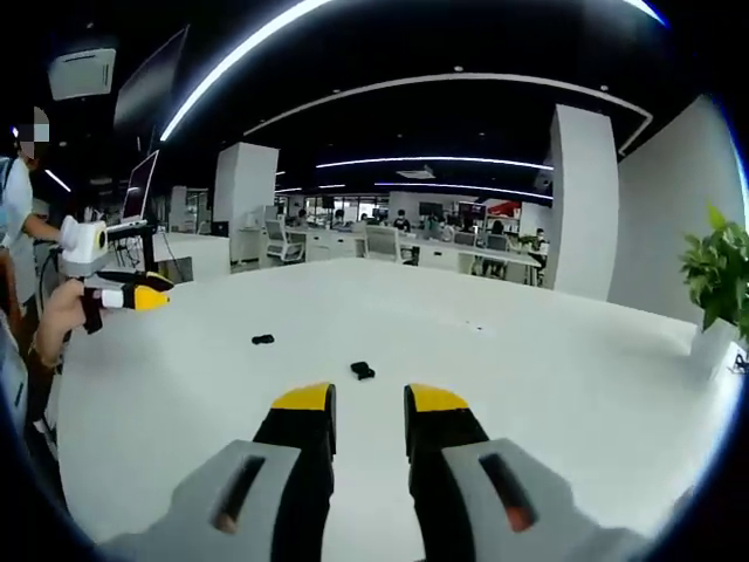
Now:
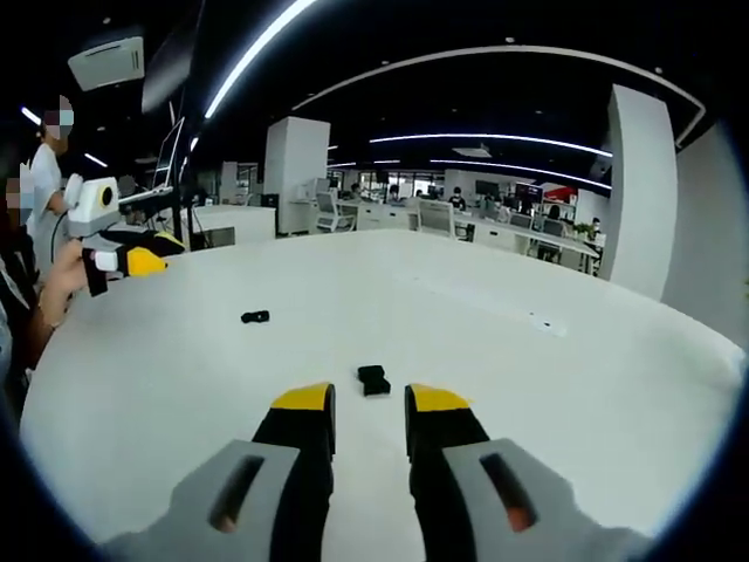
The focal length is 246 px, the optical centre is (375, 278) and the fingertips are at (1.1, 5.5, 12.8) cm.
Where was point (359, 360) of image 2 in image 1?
[349, 360]
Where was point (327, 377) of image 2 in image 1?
[326, 378]
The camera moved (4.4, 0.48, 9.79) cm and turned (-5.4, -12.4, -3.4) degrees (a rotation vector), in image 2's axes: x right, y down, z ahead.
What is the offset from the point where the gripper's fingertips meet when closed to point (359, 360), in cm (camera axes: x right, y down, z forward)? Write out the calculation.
Match in image 1: (349, 360)
Lens distortion: small
Corrected for the turn = (349, 360) rotated by (5.4, 12.4, 3.4) degrees = (398, 335)
Parallax in x = 398 - 359 = 39 px
Pixels from centre = 398 - 375 = 23 px
Depth = (focal length * move right - pixels from centre * move ahead) / parallax = (246 * 4.4 - 23 * 9.79) / 39 = (1082.4 - 225.17) / 39 = 857.23 / 39 = 22.0 cm
Right of the camera ≈ -1.4 cm
Down from the camera ≈ 7.6 cm
From the fingertips = (right, down, depth) - fingertips = (-1.4, 7.6, 22.0) - (1.1, 5.5, 12.8) = (-2.5, 2.1, 9.2) cm
Is that point where the fingertips would close? no
